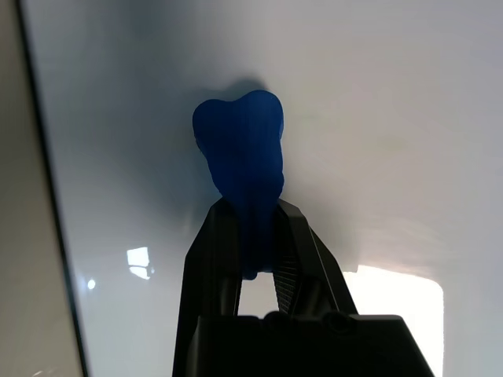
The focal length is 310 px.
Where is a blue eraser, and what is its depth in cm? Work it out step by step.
Position in the image: (240, 149)
Opposite edges: (233, 100), (267, 267)
Size in the image = sqrt((267 - 233)**2 + (267 - 100)**2) = 170 px
True size ~ 7.1 cm
Depth = focal length * true size / size in the image = 310 * 7.1 / 170 = 12.9 cm
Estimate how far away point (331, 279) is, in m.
0.092
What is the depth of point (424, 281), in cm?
17.6
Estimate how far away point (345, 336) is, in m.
0.066
